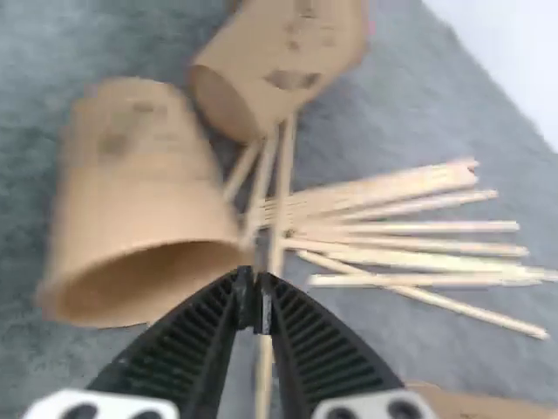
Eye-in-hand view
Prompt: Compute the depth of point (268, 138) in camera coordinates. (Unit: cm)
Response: around 23.9 centimeters

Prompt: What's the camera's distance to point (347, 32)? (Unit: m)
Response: around 0.210 meters

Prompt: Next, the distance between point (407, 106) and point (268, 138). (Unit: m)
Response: around 0.131 meters

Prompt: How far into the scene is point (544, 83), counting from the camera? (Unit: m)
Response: around 0.359 meters

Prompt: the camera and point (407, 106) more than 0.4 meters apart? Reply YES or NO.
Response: NO

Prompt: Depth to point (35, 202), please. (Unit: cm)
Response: around 18.6 centimeters

